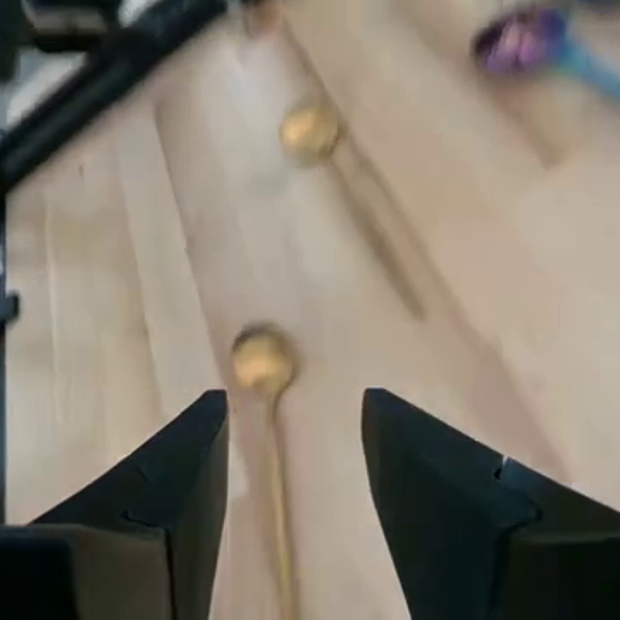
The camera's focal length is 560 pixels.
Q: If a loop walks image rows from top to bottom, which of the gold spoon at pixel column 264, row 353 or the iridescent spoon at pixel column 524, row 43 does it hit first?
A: the iridescent spoon
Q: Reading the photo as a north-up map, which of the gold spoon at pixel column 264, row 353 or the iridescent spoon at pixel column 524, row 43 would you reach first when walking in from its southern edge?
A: the gold spoon
